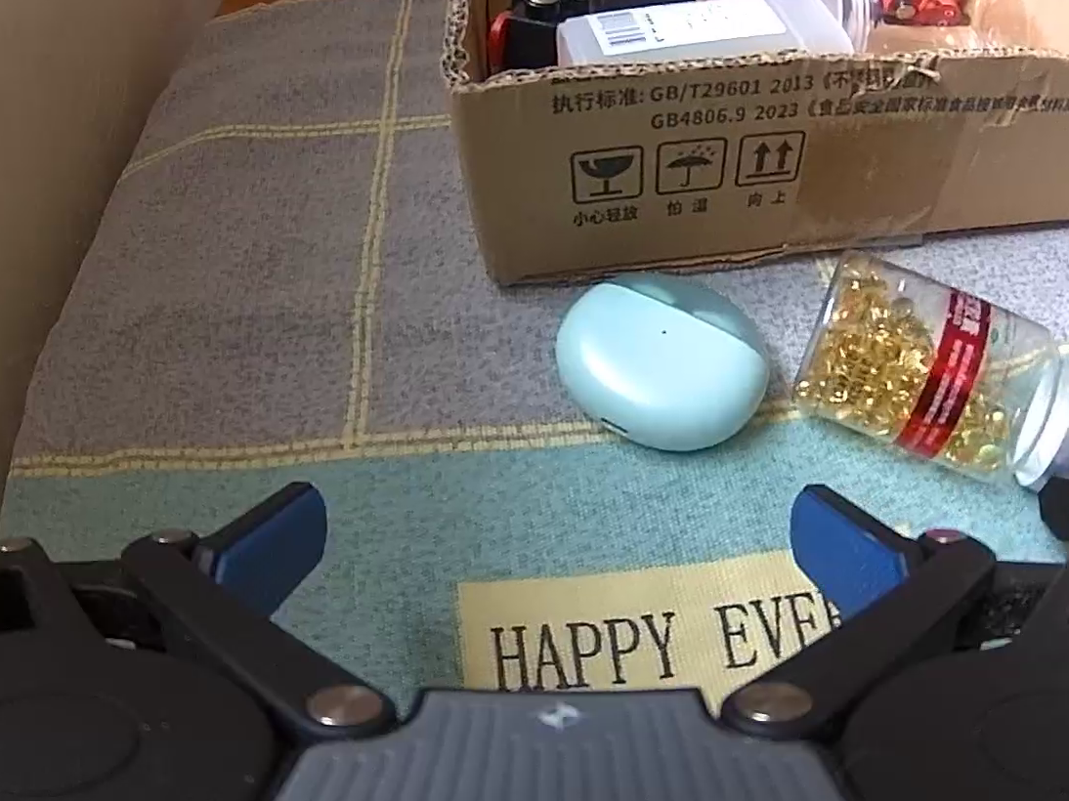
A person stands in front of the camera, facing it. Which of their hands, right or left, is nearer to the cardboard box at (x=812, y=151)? Left
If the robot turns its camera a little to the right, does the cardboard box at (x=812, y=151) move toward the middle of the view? Yes
